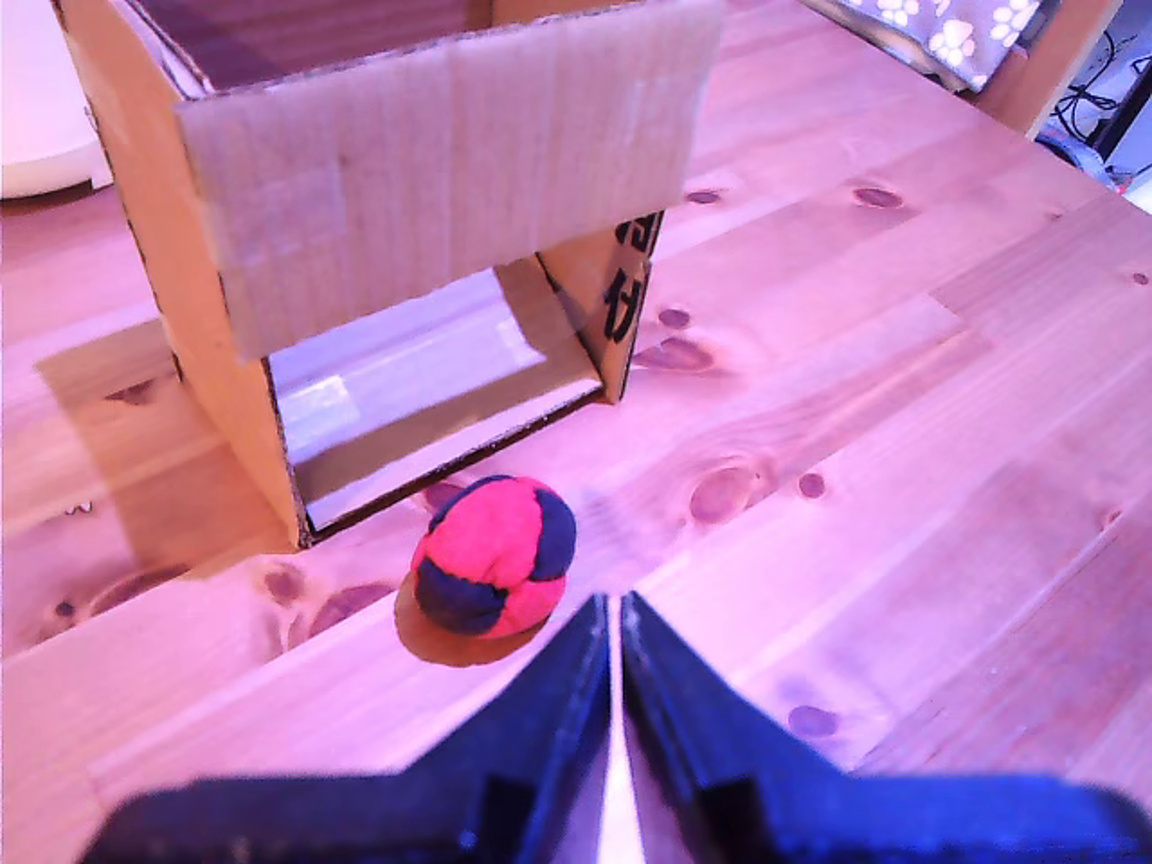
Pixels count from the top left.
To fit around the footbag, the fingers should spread 4.9 cm.
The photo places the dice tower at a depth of 21.2 cm.
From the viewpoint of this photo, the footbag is 25.8 cm away.
